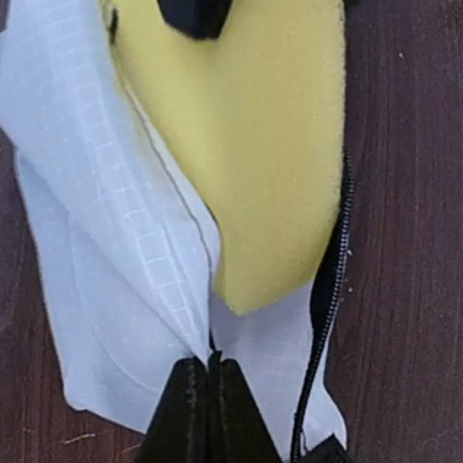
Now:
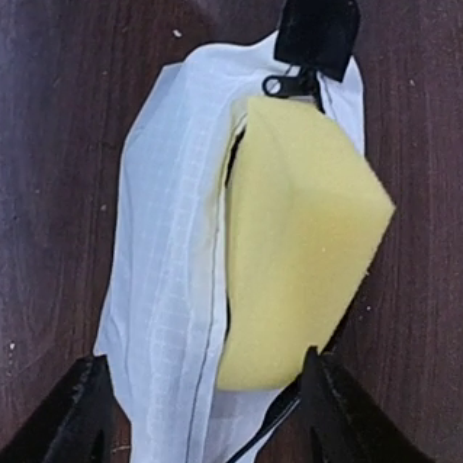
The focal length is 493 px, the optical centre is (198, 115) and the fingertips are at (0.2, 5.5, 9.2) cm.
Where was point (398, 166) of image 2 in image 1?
[384, 140]
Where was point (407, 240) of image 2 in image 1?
[391, 219]
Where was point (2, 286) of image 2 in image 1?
out of view
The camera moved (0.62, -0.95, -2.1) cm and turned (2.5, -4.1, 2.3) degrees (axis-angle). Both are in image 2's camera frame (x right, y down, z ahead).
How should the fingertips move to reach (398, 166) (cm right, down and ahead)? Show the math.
Match in image 1: (384, 140)
Lens distortion: too large to triangulate
Depth by eye ≈ 29.5 cm
Right of the camera ≈ 12.7 cm
Down from the camera ≈ 3.2 cm
Offset = (right, down, depth) − fingertips = (12.7, 3.2, 29.5) − (0.2, 5.5, 9.2) = (12.5, -2.3, 20.3) cm
Between the fingers? no
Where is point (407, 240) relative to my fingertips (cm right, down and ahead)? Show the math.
Match in image 1: (391, 219)
Lens distortion: too large to triangulate
Depth by eye ≈ 28.5 cm
Right of the camera ≈ 13.1 cm
Down from the camera ≈ 7.8 cm
Offset = (right, down, depth) − fingertips = (13.1, 7.8, 28.5) − (0.2, 5.5, 9.2) = (12.9, 2.3, 19.3) cm
Between the fingers? no
